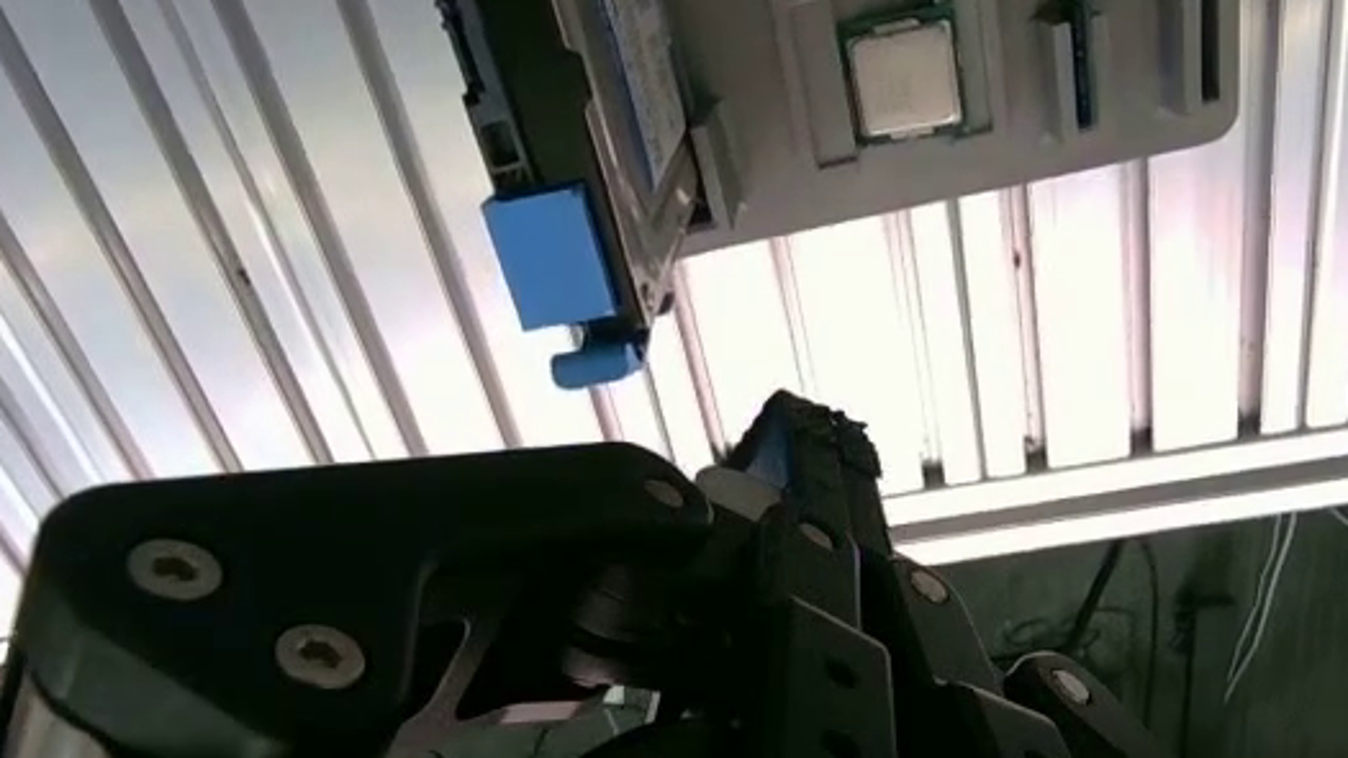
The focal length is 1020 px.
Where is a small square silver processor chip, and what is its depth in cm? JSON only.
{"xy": [905, 62], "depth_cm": 30.9}
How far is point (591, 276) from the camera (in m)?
0.20
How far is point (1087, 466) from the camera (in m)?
0.40
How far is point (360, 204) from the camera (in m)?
0.36
